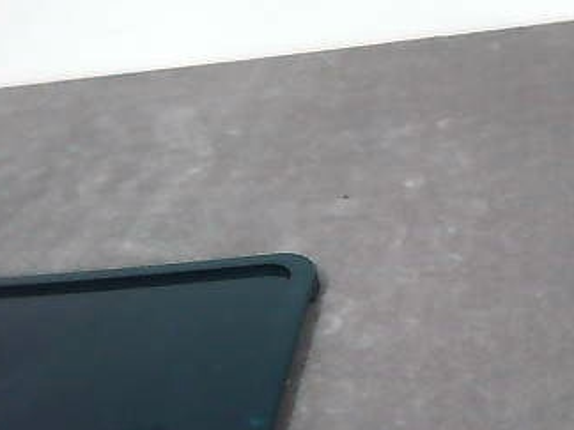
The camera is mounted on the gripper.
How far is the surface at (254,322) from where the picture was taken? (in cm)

36.6

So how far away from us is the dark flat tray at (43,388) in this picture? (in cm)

35.7

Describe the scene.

A dark, flat object with a raised rim and a rounded corner sits on a mottled grey surface, partly out of view at the lower left. Above the far edge of the surface, the background is plain white.

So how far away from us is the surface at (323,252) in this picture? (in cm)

41.8

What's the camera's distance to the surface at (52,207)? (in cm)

53.7

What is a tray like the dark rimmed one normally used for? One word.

Holding

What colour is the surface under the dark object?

The surface is a mottled brownish grey.

